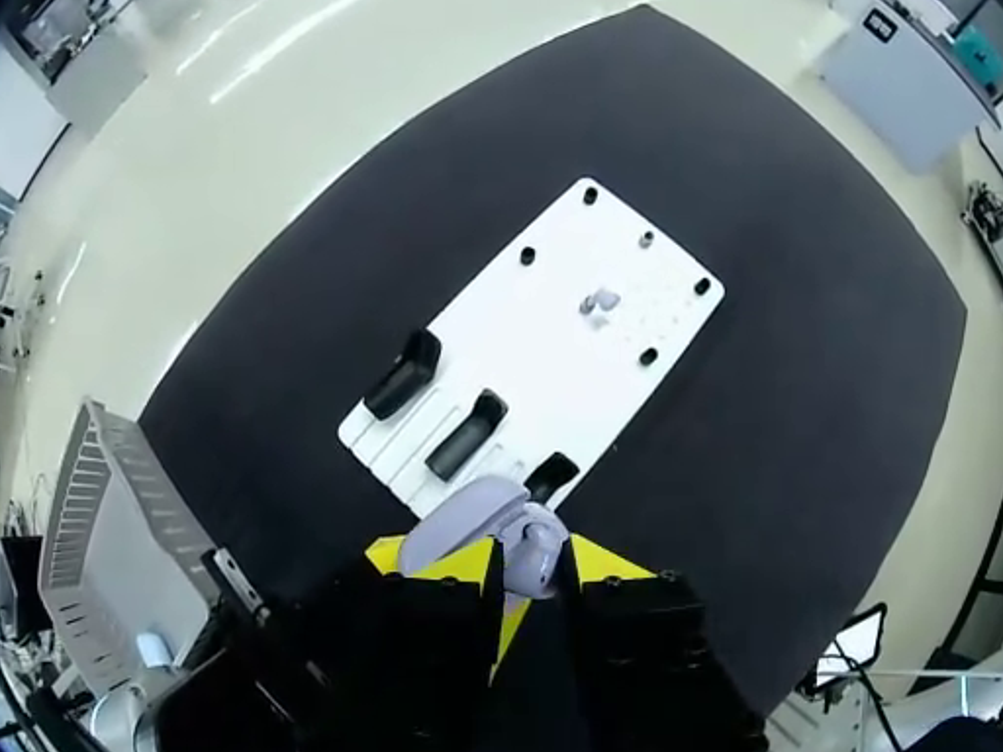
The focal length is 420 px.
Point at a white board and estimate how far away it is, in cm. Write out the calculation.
Position in the image: (520, 337)
Edges: (457, 297), (613, 439)
Size in the image = sqrt((613 - 457)**2 + (439 - 297)**2) = 211 px
True size ~ 15.8 cm
Distance from the camera = focal length * true size / size in the image = 420 * 15.8 / 211 = 31.5 cm
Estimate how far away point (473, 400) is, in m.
0.294
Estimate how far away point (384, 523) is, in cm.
27.8
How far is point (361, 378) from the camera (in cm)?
29.5
